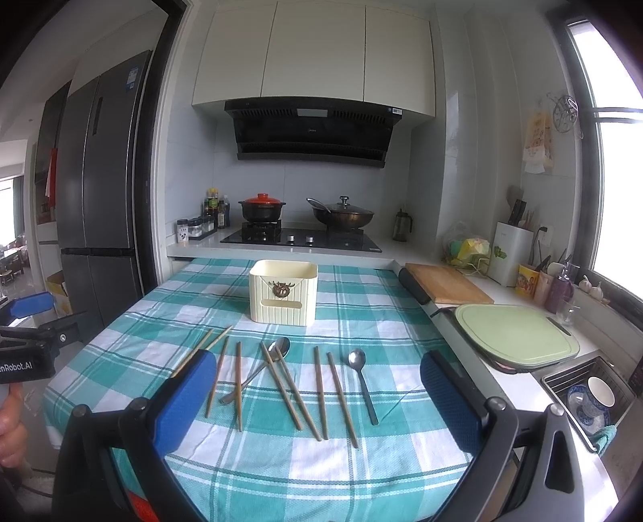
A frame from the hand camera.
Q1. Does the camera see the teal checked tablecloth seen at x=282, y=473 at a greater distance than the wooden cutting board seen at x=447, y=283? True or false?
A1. False

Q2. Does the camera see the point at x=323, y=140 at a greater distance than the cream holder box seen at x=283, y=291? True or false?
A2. True

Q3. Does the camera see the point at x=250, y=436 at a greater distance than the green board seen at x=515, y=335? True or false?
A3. False

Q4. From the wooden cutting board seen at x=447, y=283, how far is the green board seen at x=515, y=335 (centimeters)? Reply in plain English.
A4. Measured in 3D, the distance from the wooden cutting board seen at x=447, y=283 to the green board seen at x=515, y=335 is 31.7 centimeters.

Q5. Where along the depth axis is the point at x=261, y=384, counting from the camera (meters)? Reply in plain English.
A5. In camera coordinates, the point at x=261, y=384 has a depth of 0.402 meters.

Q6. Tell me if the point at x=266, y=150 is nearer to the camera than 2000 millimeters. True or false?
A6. True

